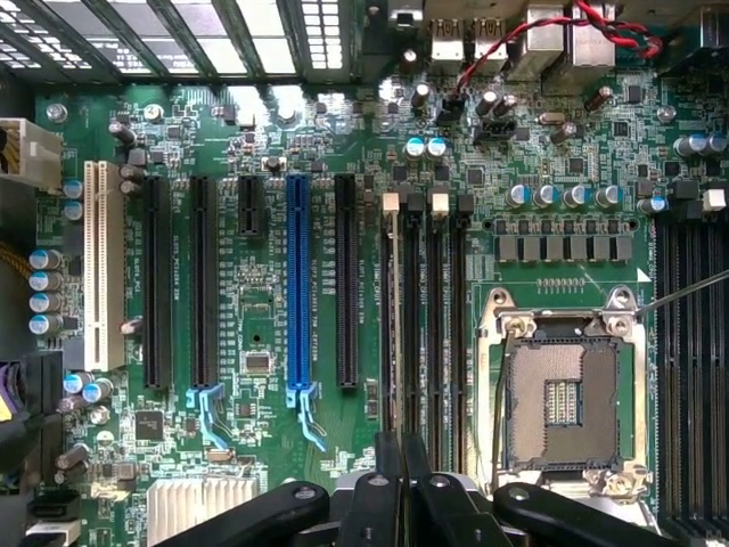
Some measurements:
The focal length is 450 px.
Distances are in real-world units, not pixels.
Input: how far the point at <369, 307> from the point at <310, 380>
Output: 41 mm
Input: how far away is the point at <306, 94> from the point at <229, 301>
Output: 98 mm
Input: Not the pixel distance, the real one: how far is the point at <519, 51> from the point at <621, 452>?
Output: 179 mm
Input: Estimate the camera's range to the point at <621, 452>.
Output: 199 mm
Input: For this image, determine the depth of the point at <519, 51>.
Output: 180 mm
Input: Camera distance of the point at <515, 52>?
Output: 183 mm
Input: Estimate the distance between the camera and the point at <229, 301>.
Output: 197 mm
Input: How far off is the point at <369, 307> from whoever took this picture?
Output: 198 mm
